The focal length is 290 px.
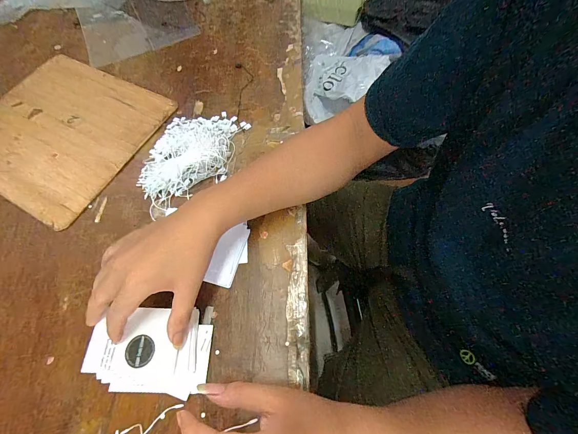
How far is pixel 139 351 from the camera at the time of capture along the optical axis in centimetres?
28.2

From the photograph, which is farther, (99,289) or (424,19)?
(424,19)

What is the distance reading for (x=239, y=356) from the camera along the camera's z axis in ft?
0.97

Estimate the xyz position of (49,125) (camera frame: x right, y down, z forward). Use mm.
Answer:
(-375, -142, 450)

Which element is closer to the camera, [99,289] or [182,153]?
[99,289]

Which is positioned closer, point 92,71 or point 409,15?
point 92,71

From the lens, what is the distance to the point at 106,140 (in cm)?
42.7

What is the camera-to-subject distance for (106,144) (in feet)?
1.39

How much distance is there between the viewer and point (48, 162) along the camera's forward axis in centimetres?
41.6

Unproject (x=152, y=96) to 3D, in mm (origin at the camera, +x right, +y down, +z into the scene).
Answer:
(-219, -195, 464)

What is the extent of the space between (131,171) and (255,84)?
0.769ft

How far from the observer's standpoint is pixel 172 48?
20.69 inches

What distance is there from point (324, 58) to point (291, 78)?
1.973ft

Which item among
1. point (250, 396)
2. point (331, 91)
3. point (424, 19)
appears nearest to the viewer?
point (250, 396)

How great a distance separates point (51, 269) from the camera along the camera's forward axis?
348mm

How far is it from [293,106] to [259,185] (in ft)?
0.64

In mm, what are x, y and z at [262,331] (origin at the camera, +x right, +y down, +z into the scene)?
(-29, 121, 305)

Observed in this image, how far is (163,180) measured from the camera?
378 mm

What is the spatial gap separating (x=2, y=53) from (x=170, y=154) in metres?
0.47

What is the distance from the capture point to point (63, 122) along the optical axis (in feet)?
1.48

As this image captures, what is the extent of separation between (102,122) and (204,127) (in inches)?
6.46

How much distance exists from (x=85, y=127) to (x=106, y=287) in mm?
303

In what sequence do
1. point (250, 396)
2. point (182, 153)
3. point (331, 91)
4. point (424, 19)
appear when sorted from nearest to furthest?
1. point (250, 396)
2. point (182, 153)
3. point (331, 91)
4. point (424, 19)
